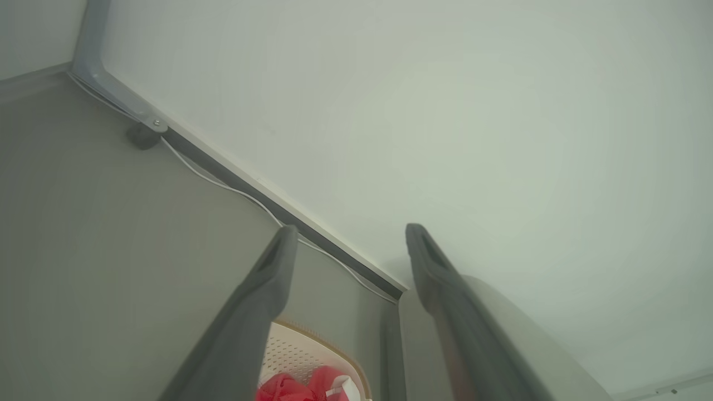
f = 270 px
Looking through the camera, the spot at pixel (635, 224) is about 70.6cm away.
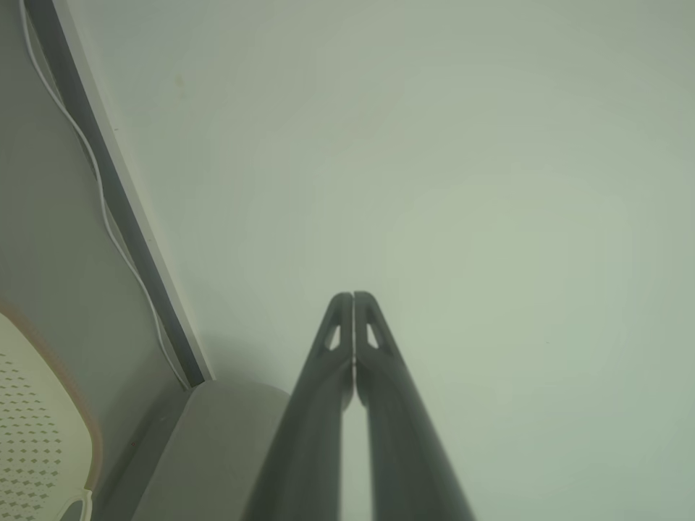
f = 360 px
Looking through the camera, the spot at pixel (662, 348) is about 74.4cm away.
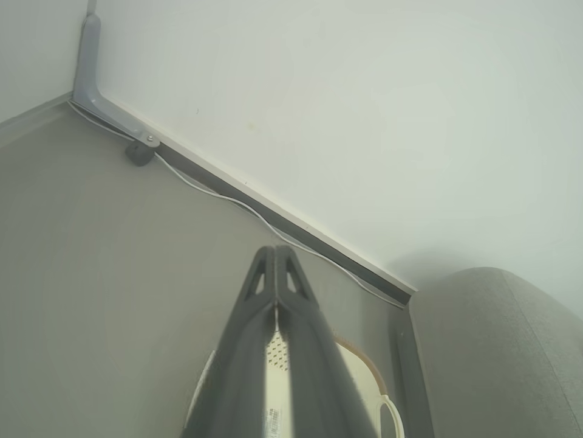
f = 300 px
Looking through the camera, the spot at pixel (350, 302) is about 81.2cm away.
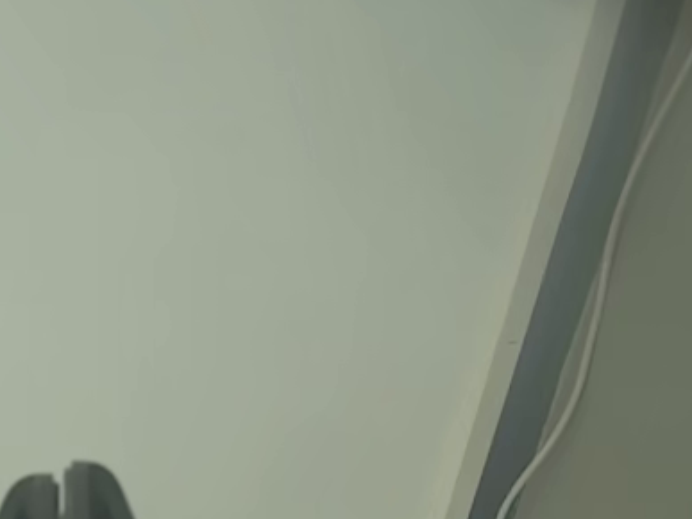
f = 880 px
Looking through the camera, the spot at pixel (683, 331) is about 73.3cm away.
